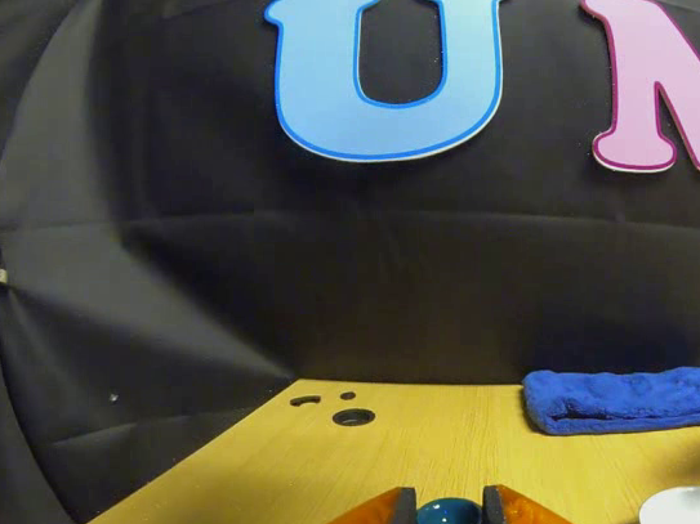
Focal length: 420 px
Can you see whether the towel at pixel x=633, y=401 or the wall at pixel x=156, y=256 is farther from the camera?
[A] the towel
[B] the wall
B
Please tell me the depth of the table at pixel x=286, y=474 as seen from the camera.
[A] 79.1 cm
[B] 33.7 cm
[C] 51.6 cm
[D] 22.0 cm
B
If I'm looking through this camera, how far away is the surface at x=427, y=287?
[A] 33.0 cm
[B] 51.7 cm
B
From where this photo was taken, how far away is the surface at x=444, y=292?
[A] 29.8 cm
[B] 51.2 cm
B
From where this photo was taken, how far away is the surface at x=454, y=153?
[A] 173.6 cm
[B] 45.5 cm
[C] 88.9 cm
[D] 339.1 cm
B
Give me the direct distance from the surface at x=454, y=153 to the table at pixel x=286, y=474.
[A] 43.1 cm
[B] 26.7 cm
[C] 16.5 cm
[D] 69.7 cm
A
